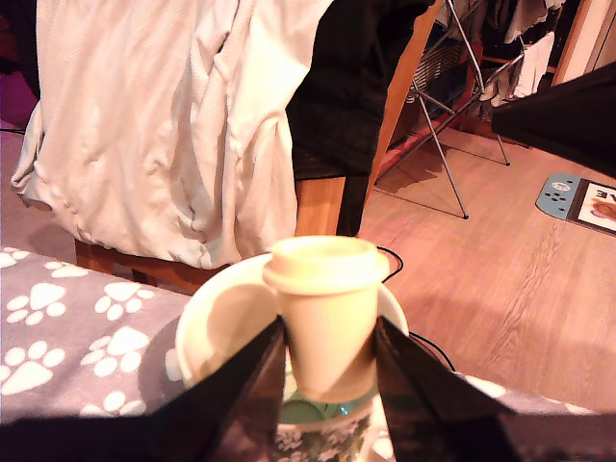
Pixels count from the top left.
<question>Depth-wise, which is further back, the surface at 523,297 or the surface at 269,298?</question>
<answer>The surface at 523,297.</answer>
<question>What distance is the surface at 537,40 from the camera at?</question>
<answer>Roughly 1.73 metres.</answer>
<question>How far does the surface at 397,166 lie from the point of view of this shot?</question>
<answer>Roughly 2.08 metres.</answer>
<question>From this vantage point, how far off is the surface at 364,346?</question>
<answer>Roughly 0.12 metres.</answer>
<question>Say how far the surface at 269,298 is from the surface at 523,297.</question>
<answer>Roughly 1.35 metres.</answer>
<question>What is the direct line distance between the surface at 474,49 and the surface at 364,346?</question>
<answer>Roughly 1.87 metres.</answer>
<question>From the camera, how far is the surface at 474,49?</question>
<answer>Roughly 1.71 metres.</answer>
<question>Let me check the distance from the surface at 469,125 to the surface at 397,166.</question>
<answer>Roughly 0.66 metres.</answer>
